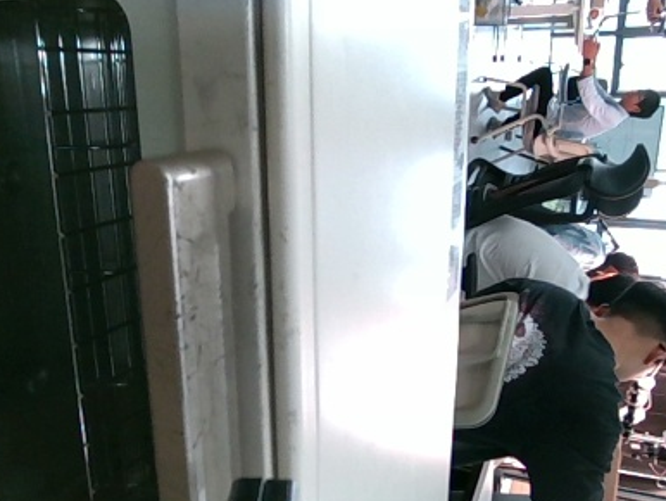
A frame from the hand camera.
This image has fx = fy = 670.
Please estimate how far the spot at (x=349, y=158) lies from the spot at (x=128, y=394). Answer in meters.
Approximately 0.197 m.
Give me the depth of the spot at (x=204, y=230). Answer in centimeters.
Approximately 16.3 cm.
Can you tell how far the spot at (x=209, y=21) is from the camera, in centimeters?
Approximately 16.1 cm.
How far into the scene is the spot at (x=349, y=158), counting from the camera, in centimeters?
Approximately 19.8 cm.
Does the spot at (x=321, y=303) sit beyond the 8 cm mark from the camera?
Yes.
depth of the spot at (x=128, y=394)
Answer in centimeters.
Approximately 32.9 cm.
